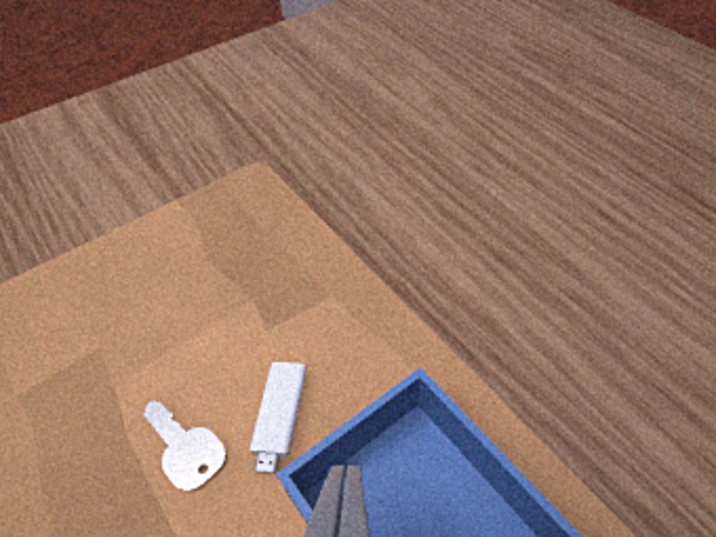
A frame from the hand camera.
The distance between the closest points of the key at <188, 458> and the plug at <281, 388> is 1 centimeter.
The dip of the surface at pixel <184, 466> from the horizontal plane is 0 degrees.
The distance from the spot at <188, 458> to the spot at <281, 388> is 4 centimeters.
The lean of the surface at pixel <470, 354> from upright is 89 degrees.
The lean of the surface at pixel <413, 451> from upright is 90 degrees.
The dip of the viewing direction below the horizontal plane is 51 degrees.
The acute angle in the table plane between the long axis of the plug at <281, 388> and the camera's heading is 12 degrees.
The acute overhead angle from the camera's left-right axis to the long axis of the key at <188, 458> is 46 degrees.
